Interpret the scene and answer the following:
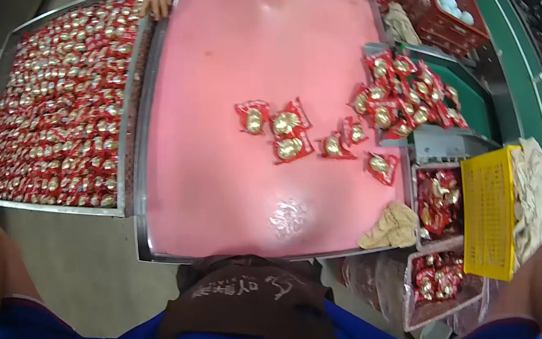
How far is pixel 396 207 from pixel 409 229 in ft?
0.271

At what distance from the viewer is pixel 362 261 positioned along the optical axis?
1068 millimetres

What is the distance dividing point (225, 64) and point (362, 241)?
2.231 ft

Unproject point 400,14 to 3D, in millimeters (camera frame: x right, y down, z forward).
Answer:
(453, -551, 690)

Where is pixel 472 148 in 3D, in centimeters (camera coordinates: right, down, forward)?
(82.2, -7.6, 79.4)

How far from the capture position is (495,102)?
34.92 inches

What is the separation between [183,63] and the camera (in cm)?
72.7

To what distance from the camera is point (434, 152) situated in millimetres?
685

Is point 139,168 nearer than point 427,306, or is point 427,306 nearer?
point 139,168

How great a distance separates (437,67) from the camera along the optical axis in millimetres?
827

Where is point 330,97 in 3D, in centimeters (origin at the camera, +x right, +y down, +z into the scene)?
(18.5, -22.4, 75.5)

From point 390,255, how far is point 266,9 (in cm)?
100.8

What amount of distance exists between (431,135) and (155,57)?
0.917 m

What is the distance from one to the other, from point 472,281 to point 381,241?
2.104 feet

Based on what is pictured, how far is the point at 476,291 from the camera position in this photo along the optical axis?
77.5 cm

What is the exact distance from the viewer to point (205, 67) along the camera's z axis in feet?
2.412

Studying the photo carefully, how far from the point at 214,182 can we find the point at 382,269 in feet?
2.309

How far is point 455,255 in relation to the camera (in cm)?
91.3

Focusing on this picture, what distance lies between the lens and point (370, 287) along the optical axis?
0.976 meters
